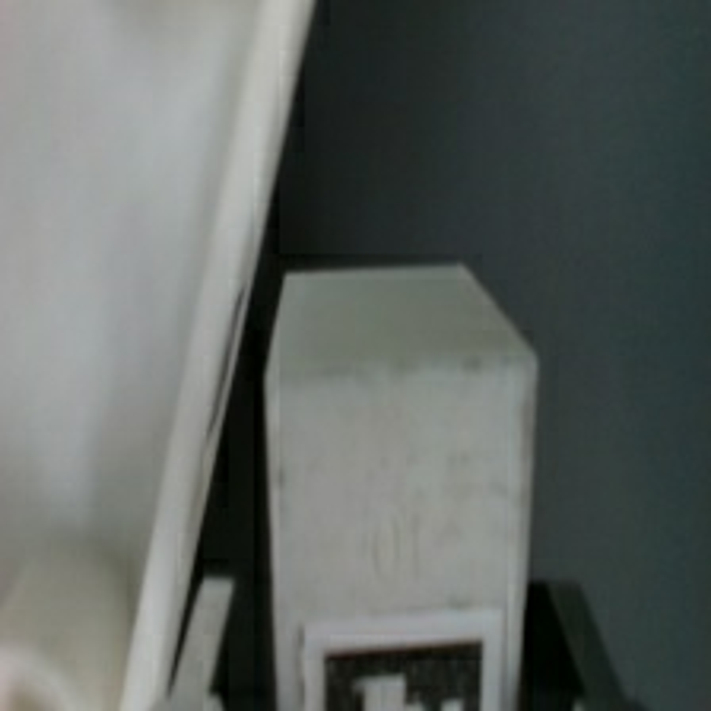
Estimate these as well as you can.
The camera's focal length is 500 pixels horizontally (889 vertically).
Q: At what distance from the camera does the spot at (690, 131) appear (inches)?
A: It's 5.2in away.
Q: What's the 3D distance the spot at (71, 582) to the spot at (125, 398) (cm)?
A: approx 2.9cm
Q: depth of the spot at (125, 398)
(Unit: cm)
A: Roughly 12.9cm from the viewpoint.
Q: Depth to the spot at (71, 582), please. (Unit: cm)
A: I'd say 12.8cm.
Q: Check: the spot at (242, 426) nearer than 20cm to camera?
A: yes
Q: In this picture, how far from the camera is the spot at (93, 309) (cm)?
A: Looks like 12.5cm.
